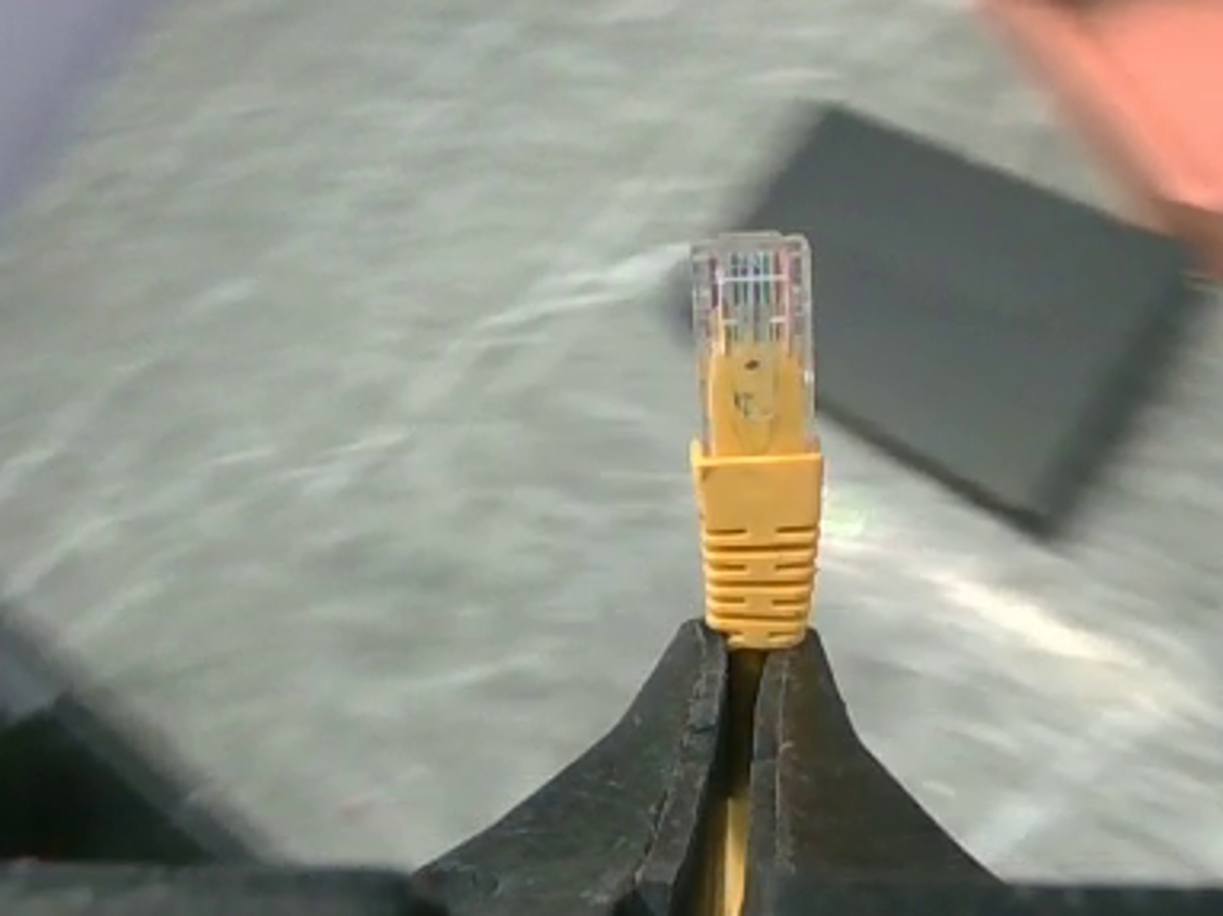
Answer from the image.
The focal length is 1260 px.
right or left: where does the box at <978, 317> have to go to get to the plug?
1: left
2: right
1
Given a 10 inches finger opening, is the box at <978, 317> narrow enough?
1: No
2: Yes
2
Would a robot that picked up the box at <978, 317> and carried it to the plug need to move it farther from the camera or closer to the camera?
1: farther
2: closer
2
